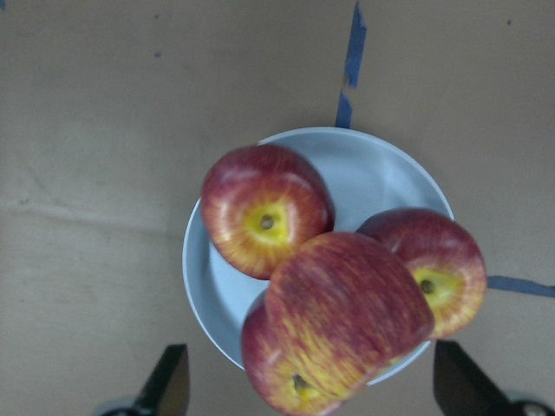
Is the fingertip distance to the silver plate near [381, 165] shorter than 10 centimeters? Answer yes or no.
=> No
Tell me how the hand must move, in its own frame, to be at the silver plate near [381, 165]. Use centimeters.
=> Right: 5.4 centimeters / up: 7.6 centimeters / forward: 11.0 centimeters
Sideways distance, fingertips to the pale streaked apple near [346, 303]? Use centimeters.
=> Right: 1.5 centimeters
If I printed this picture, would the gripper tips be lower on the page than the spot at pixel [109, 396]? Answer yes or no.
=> No
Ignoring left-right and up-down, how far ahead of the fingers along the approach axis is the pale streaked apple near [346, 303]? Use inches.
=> 0.2 inches
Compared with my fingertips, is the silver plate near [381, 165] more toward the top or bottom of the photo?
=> Top
